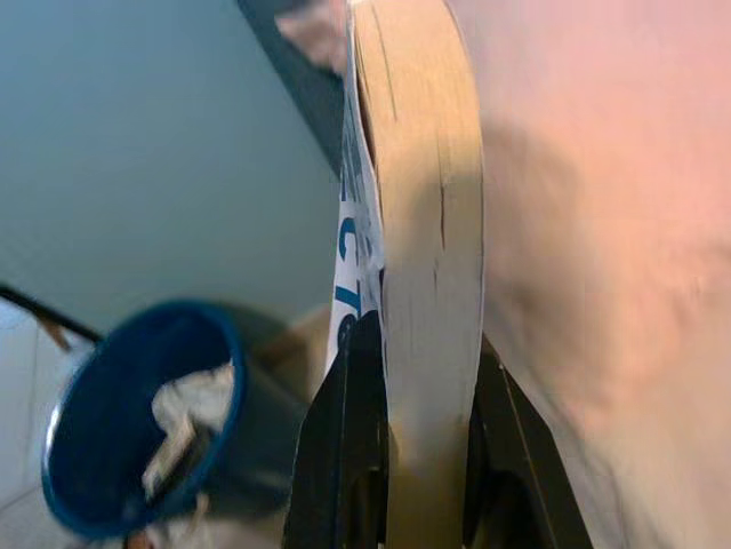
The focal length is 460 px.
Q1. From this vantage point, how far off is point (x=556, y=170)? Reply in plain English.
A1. Relative to the camera, point (x=556, y=170) sits at a depth of 264 mm.

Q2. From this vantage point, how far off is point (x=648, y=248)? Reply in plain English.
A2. Relative to the camera, point (x=648, y=248) sits at a depth of 260 mm.

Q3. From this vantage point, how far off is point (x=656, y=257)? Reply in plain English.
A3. Relative to the camera, point (x=656, y=257) sits at a depth of 259 mm.

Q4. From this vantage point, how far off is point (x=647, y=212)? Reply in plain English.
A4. Relative to the camera, point (x=647, y=212) sits at a depth of 257 mm.

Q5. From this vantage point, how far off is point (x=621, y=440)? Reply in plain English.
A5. Relative to the camera, point (x=621, y=440) sits at a depth of 270 mm.

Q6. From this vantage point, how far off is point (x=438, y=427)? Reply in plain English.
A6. Relative to the camera, point (x=438, y=427) sits at a depth of 68 mm.

